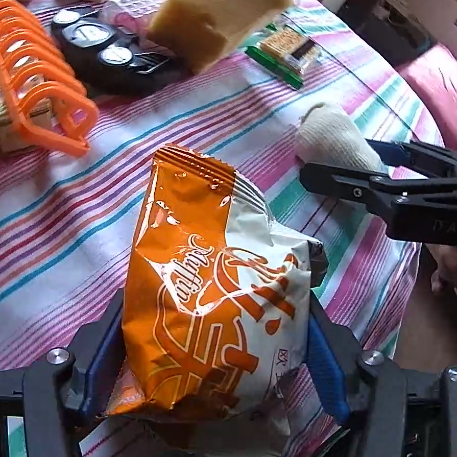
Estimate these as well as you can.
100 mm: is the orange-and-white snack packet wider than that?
no
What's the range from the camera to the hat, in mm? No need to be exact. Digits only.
173
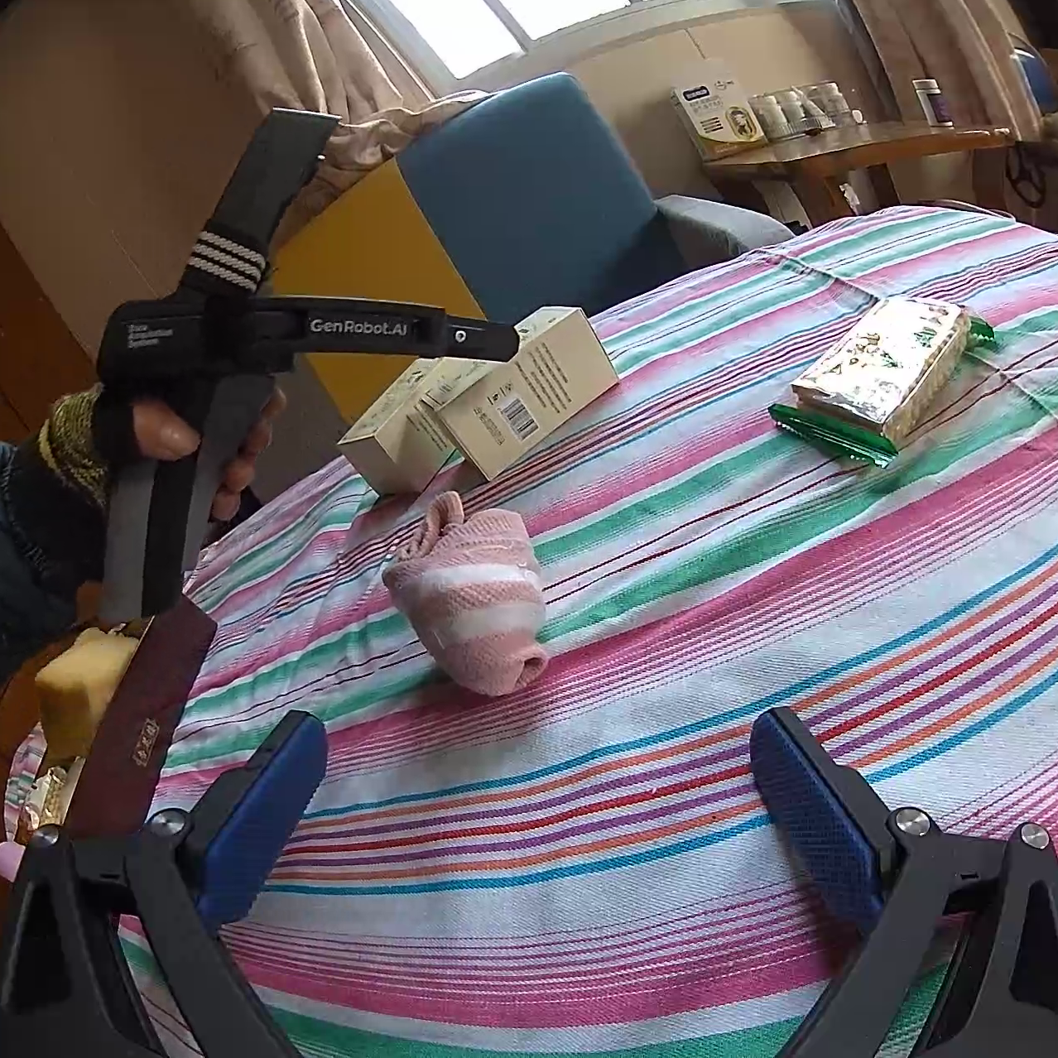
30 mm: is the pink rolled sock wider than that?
yes
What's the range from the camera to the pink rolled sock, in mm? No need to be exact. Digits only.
144
